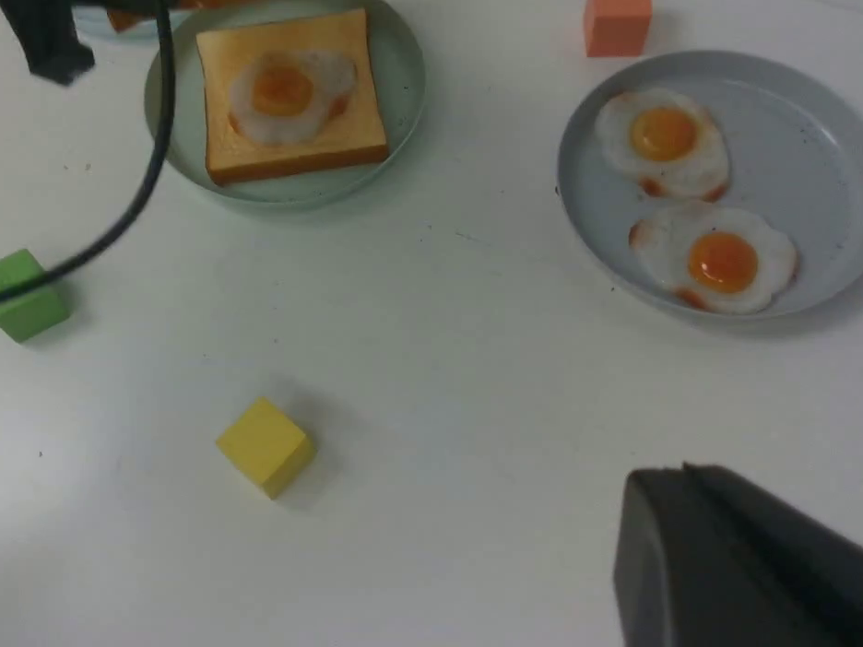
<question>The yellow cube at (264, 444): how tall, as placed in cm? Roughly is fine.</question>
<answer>4</answer>
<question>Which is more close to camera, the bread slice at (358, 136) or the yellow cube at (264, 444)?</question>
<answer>yellow cube</answer>
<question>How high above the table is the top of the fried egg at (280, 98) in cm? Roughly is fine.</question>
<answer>3</answer>
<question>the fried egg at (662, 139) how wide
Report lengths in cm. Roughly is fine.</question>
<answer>8</answer>
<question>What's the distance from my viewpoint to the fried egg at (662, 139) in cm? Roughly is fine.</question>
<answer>51</answer>
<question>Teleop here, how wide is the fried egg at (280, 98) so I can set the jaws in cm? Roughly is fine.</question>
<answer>8</answer>
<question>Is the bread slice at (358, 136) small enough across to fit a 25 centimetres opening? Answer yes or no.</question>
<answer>Yes</answer>
